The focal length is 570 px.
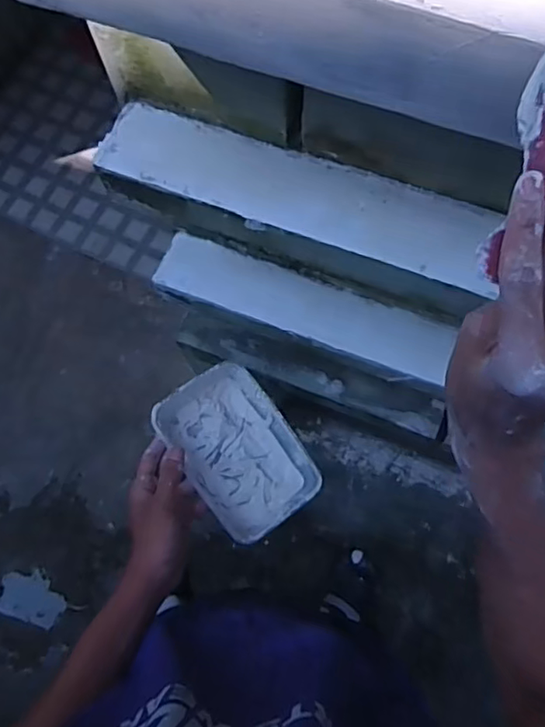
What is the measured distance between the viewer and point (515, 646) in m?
0.399

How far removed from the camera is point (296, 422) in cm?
153.6

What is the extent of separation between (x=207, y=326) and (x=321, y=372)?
0.240 m

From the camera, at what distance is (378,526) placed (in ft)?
4.867

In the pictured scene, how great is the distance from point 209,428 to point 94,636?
0.224 metres

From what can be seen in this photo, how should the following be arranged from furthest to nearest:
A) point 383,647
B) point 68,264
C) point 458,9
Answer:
point 68,264 → point 383,647 → point 458,9

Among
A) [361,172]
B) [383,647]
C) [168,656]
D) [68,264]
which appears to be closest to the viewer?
[168,656]

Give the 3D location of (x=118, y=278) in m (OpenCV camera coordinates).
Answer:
(-0.482, -0.266, 1.787)

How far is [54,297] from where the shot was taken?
1.798 m

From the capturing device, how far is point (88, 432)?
1.630 meters

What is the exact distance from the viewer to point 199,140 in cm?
61.3

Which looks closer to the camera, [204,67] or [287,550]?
[204,67]

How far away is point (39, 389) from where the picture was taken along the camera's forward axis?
66.88 inches

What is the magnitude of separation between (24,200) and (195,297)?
1.351m

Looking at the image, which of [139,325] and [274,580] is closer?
[274,580]

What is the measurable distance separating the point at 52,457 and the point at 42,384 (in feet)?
0.744

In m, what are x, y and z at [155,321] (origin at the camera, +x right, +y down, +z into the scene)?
(-0.362, -0.129, 1.773)

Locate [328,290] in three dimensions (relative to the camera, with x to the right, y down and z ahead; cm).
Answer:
(8.4, -10.9, 85.0)

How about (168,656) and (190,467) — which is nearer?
(168,656)

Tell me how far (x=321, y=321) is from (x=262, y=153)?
0.979ft

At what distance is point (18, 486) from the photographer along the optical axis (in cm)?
159.8

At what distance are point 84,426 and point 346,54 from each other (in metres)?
1.461

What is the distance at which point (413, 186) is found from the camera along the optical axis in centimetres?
59.2
